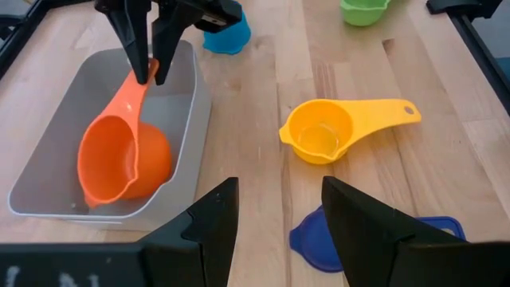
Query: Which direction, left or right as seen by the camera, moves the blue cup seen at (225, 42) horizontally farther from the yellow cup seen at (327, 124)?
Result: left
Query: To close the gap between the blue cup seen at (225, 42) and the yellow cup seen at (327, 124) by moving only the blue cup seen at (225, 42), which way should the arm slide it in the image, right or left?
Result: right
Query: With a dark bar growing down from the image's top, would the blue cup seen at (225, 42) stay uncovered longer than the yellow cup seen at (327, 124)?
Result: no
